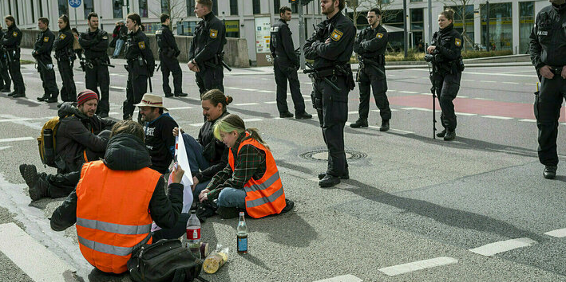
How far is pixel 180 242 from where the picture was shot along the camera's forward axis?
4924mm

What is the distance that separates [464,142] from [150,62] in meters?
6.31

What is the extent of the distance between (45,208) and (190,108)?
8.20m

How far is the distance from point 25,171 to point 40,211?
0.65m

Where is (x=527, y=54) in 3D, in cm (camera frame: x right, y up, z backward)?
(1382, 490, -3995)

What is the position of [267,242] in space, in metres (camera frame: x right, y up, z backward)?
(-0.13, -0.81, -5.70)

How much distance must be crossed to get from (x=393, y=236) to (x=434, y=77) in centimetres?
578

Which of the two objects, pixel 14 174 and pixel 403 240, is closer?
pixel 403 240

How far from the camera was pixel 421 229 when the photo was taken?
5926 mm

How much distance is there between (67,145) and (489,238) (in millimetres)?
4539

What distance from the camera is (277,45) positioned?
13.3 metres

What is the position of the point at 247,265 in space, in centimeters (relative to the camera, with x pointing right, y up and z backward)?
(-26, -90, -516)

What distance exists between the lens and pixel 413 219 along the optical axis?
6.24 m

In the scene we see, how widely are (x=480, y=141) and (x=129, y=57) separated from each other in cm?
669

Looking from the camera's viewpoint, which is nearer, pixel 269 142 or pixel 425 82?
pixel 269 142

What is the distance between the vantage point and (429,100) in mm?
16391

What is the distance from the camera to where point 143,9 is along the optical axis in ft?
235

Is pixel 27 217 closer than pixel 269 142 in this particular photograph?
Yes

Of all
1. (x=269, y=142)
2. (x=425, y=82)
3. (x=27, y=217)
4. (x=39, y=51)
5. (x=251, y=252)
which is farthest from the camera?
(x=425, y=82)

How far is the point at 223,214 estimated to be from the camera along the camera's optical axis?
252 inches

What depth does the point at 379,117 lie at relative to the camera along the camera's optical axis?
44.3ft

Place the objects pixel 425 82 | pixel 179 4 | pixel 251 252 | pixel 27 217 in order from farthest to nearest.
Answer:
pixel 179 4 → pixel 425 82 → pixel 27 217 → pixel 251 252

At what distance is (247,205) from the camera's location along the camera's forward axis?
6314 millimetres
